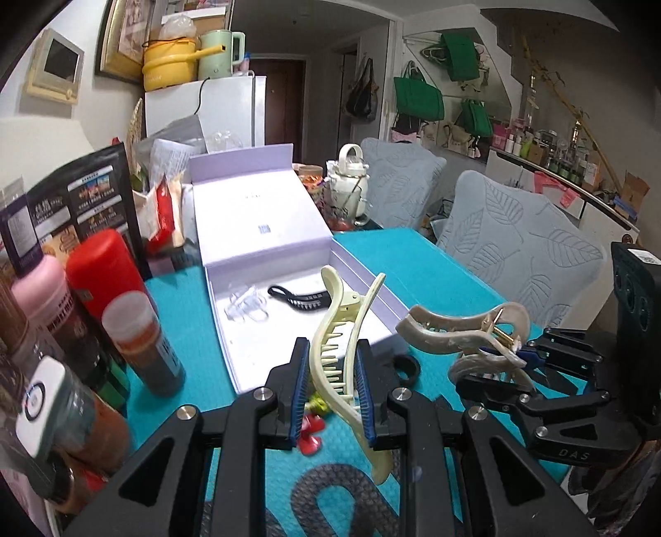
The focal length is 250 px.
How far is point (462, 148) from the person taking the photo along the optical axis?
1997 mm

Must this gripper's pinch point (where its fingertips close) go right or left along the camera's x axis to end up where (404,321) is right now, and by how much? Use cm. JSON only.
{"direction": "right", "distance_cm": 5.1}

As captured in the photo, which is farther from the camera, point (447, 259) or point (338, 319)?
point (447, 259)

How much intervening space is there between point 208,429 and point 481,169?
94.89 inches

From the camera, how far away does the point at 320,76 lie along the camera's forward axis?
2688mm

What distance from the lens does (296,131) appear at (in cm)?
342.1

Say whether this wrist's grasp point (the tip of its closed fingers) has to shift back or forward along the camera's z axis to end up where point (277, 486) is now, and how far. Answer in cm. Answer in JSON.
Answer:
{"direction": "forward", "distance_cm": 4.5}

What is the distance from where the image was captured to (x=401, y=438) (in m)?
0.064

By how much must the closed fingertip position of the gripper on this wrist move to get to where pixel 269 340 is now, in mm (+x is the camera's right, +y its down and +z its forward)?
(-78, 45, 189)

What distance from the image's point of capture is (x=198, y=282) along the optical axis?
393mm

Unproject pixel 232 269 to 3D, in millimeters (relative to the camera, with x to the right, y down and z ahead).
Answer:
(-148, -16, 370)

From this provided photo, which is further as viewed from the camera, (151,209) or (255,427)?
(151,209)

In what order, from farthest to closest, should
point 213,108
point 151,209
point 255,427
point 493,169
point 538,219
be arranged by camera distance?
point 493,169
point 213,108
point 538,219
point 151,209
point 255,427

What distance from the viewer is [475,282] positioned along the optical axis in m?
0.444

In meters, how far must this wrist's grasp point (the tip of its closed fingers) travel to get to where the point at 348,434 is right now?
0.159

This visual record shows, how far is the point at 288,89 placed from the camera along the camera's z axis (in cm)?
295.8

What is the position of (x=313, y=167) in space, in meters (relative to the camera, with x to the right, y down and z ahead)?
(-0.055, -0.402, 0.852)

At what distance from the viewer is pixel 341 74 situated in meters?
2.369

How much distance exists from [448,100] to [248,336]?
8.342 ft

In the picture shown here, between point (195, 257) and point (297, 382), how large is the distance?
42.3 cm

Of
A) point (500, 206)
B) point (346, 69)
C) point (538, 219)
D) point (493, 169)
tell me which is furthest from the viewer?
point (346, 69)

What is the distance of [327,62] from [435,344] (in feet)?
12.318

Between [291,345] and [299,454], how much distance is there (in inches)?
5.61

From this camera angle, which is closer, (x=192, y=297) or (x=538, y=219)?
(x=192, y=297)

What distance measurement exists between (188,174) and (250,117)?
60.9 cm

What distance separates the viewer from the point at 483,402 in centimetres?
12.3

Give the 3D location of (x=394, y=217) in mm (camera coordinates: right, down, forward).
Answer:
(229, -218, 849)
